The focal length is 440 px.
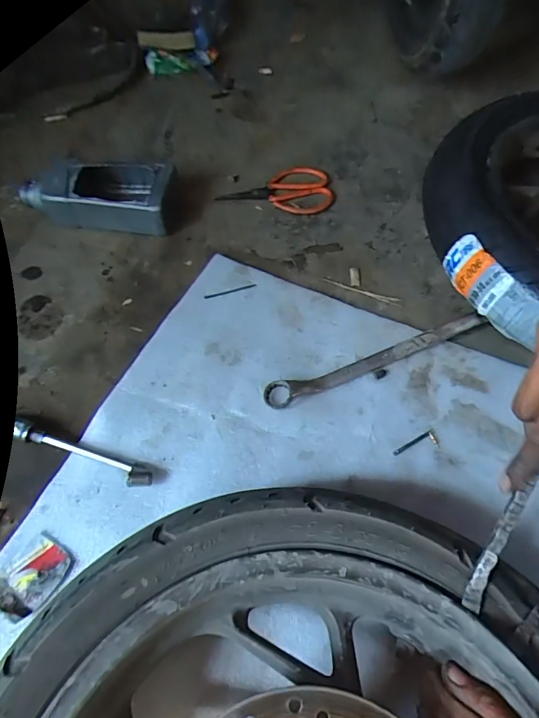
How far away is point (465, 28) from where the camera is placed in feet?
2.022

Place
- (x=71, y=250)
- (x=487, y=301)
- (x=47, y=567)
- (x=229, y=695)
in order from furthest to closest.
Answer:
(x=71, y=250) → (x=487, y=301) → (x=47, y=567) → (x=229, y=695)

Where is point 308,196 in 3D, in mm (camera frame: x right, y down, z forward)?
(62, -259, 691)

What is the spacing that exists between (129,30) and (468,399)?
956 millimetres

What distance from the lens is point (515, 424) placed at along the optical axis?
48.4 cm

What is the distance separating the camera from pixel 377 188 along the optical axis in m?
0.700

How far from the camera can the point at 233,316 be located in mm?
567

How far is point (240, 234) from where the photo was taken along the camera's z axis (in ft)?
2.137

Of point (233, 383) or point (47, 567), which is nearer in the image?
point (47, 567)

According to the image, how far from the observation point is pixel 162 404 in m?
0.500

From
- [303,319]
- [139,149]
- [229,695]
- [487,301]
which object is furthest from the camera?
[139,149]

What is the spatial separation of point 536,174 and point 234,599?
670 mm

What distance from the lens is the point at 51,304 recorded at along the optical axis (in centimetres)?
58.7

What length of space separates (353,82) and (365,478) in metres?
0.763

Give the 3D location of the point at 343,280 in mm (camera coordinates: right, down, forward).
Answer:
(104, -110, 610)

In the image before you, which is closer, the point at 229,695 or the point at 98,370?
the point at 229,695

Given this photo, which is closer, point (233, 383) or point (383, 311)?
point (233, 383)

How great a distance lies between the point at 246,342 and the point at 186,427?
13.0 centimetres

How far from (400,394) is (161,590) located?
331 millimetres

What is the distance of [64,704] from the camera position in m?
0.280

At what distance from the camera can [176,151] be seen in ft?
2.494

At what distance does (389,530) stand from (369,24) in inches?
34.90

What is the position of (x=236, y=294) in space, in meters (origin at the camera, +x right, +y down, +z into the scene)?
(-0.045, -0.087, 0.587)
